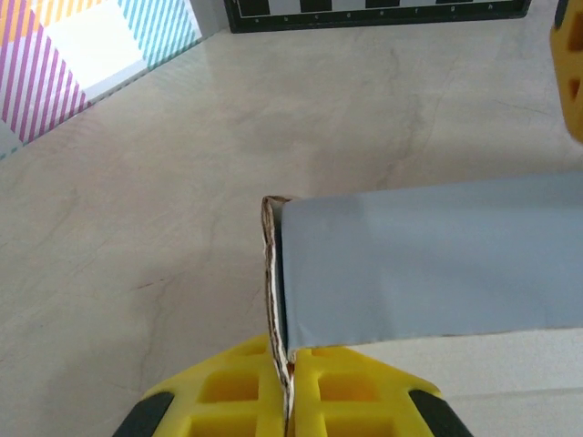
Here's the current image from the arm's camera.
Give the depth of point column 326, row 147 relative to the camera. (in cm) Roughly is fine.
About 30 cm.

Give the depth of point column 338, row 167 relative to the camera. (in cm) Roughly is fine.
About 28 cm.

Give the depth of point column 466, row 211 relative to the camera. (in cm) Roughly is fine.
About 7 cm.

